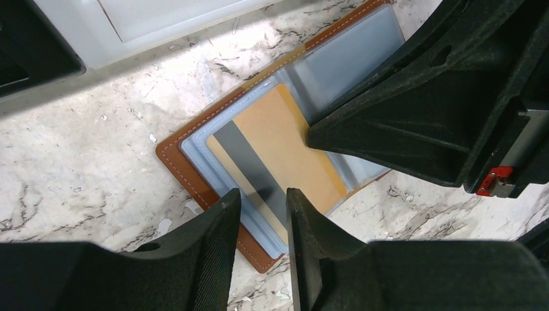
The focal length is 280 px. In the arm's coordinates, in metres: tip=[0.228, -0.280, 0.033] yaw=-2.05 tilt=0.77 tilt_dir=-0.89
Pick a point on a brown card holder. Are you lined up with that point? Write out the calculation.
Brown card holder: at (170, 155)
Spot straight below the gripper: (253, 184)
Error right in the picture ≈ -0.044 m
Error up in the picture ≈ 0.020 m
Picture right, in the arm's axes = (cos(yaw), sin(yaw)) = (cos(-2.05), sin(-2.05)) = (-0.461, -0.887)
Picture up, in the arm's axes = (-sin(yaw), cos(yaw)) = (0.887, -0.461)
Move = error right × picture right + error up × picture up = -0.044 × (-0.461, -0.887) + 0.020 × (0.887, -0.461) = (0.038, 0.030) m
Goal = tip + move = (0.228, -0.280) + (0.038, 0.030) = (0.266, -0.250) m
Distance to move = √(0.038² + 0.030²) = 0.048 m
Lined up (within 0.02 m)? 0.048 ≥ 0.02, so no
